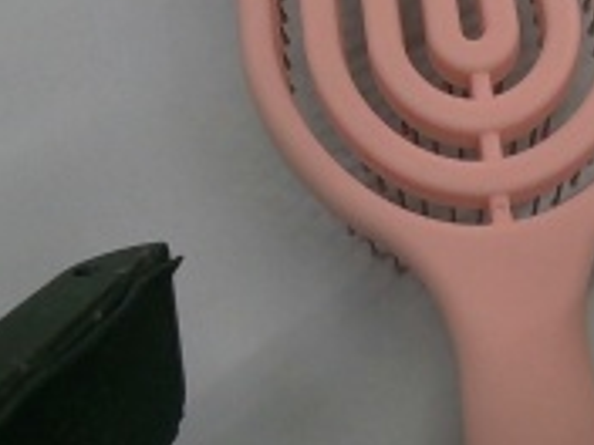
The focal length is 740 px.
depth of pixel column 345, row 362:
0.130 m.
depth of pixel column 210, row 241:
0.140 m.
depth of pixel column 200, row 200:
0.144 m.
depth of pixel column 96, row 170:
0.148 m.
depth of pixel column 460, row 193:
0.109 m.
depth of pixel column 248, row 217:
0.141 m.
